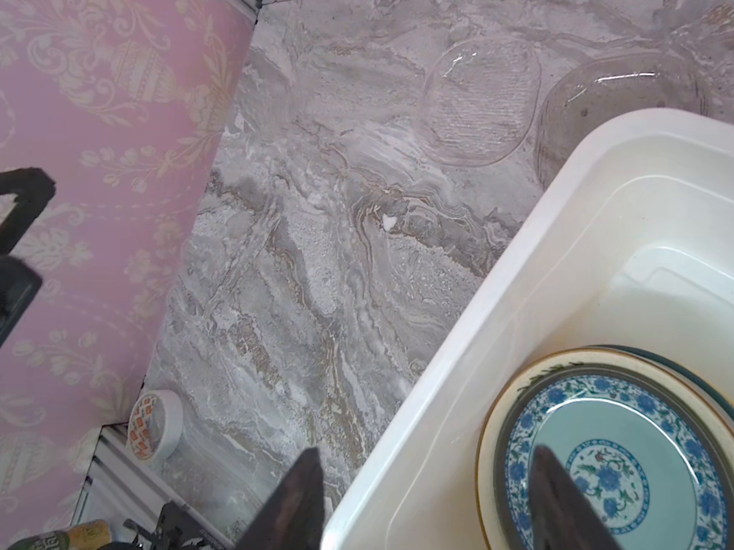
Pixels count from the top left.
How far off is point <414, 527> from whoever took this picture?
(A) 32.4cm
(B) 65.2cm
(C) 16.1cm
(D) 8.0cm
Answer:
(A)
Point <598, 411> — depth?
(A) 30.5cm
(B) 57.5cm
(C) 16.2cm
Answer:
(A)
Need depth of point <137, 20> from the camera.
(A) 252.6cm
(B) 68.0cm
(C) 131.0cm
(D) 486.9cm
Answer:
(B)
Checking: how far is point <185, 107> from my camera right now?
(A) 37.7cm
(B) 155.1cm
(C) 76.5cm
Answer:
(C)
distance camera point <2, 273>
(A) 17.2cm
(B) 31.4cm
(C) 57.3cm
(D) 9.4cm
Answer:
(A)
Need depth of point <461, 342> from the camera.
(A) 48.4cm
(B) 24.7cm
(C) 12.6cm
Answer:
(B)
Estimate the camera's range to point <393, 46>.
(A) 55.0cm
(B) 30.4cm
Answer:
(A)
